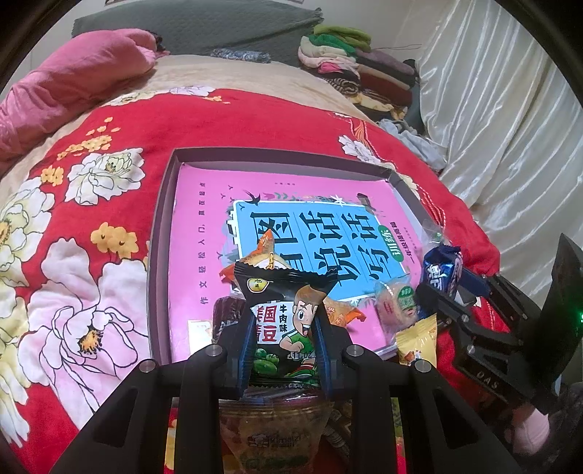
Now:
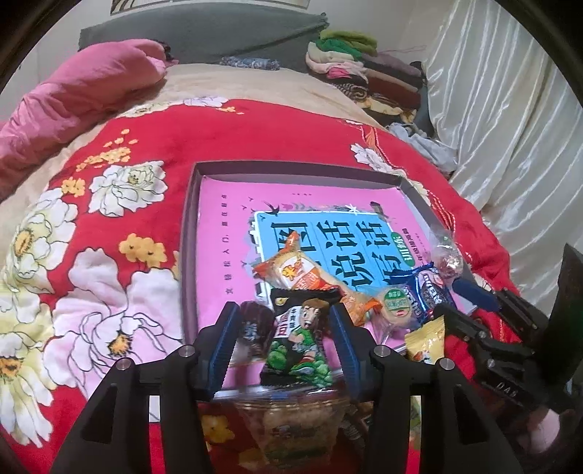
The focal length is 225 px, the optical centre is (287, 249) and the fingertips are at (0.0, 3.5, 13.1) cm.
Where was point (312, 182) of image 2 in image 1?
[296, 171]
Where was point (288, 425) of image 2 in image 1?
[265, 435]
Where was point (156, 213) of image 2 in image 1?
[131, 202]
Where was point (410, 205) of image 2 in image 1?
[399, 198]
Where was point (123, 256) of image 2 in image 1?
[95, 246]
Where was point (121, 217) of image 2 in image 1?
[95, 205]
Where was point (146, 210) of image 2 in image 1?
[120, 198]
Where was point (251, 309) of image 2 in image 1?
[226, 305]
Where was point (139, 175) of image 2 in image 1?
[117, 162]
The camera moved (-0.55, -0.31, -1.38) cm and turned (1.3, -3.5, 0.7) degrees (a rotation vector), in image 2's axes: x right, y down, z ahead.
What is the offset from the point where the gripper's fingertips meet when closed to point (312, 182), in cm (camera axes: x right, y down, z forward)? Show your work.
Match in image 1: (296, 171)
Lens distortion: small
Without the rotation = (296, 171) rotated by (-1.3, 3.5, -0.7) degrees = (309, 176)
Parallax in y = 176 - 182 = -6 px, too small to triangulate
Depth ≈ 27.8 cm
Right of the camera ≈ 3.2 cm
Down from the camera ≈ -8.6 cm
Offset = (right, down, depth) - fingertips = (3.2, -8.6, 27.8) - (0.0, 3.5, 13.1) = (3.2, -12.1, 14.7) cm
Would closing now pinch that exact spot? no
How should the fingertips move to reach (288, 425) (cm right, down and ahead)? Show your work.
Match in image 1: (265, 435)
Lens distortion: too large to triangulate
Depth ≈ 9.1 cm
Right of the camera ≈ 0.1 cm
Down from the camera ≈ 9.2 cm
Offset = (right, down, depth) - fingertips = (0.1, 9.2, 9.1) - (0.0, 3.5, 13.1) = (0.1, 5.7, -4.0) cm
Would closing now pinch that exact spot? no
